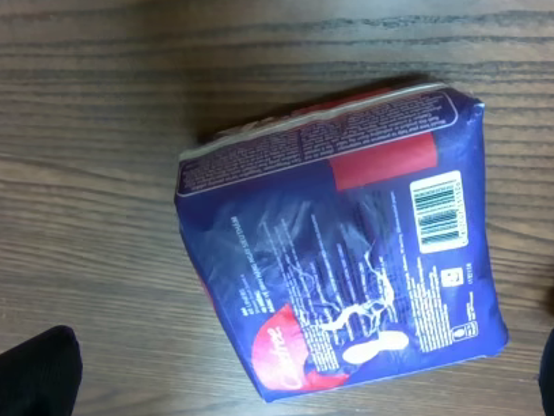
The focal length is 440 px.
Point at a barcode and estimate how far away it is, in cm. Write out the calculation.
Pixel: (437, 192)
Edges: (415, 215), (463, 209)
Size in the image = √((463 − 415)² + (215 − 209)²) = 48 px
True size ≈ 1.8 cm
Distance from the camera = focal length × true size / size in the image = 440 × 1.8 / 48 = 16.5 cm
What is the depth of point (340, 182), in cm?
15.9
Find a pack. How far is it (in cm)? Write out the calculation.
Pixel: (331, 195)
Edges: (197, 271), (483, 213)
Size in the image = √((483 − 197)² + (271 − 213)²) = 292 px
True size ≈ 11.4 cm
Distance from the camera = focal length × true size / size in the image = 440 × 11.4 / 292 = 17.2 cm
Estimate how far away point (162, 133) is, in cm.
21.0
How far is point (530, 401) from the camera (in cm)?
30.4
